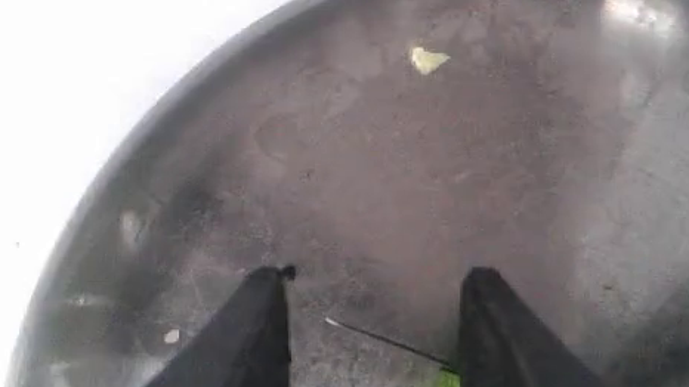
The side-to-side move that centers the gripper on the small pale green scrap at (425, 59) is 1.5 centimeters right.
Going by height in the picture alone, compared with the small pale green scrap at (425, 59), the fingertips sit lower.
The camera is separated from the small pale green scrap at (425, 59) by 20.7 centimeters.
